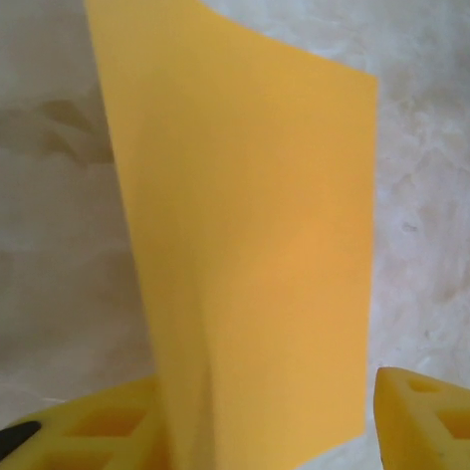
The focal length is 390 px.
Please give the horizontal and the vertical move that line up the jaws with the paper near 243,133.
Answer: 19 millimetres left, 43 millimetres up.
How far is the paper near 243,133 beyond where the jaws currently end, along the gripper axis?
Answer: About 86 millimetres.
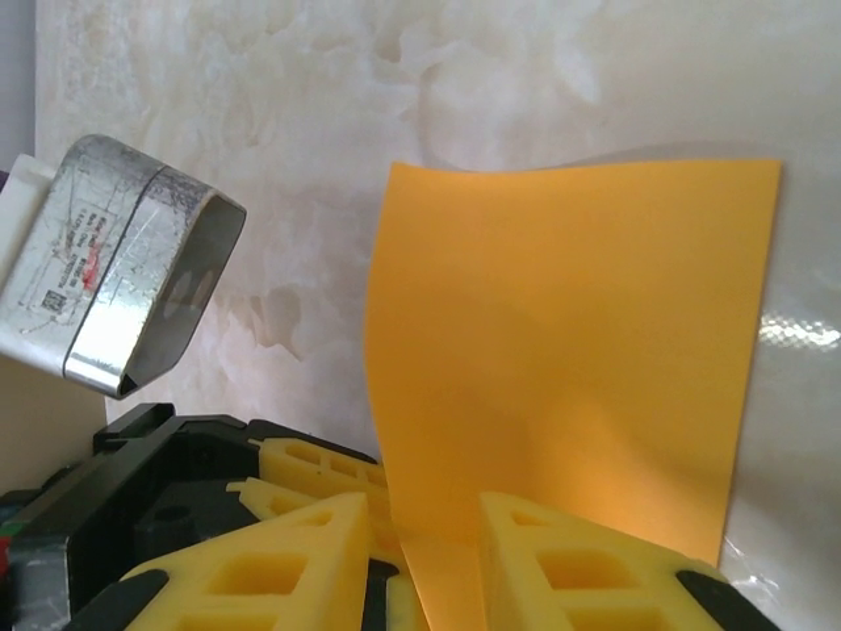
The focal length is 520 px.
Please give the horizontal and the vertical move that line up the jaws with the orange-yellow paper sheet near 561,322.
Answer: 33 millimetres right, 19 millimetres up.
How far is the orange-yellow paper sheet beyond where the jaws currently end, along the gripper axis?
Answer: About 41 millimetres.
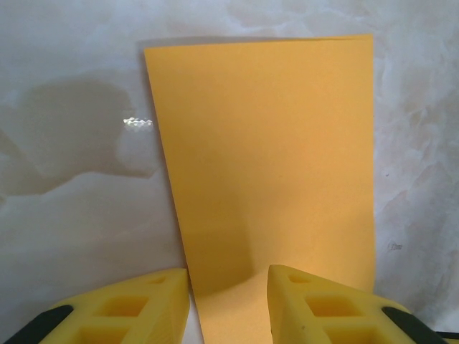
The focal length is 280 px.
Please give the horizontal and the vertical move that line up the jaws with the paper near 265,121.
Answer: 13 millimetres right, 46 millimetres up.
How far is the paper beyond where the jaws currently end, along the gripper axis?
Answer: About 25 millimetres.
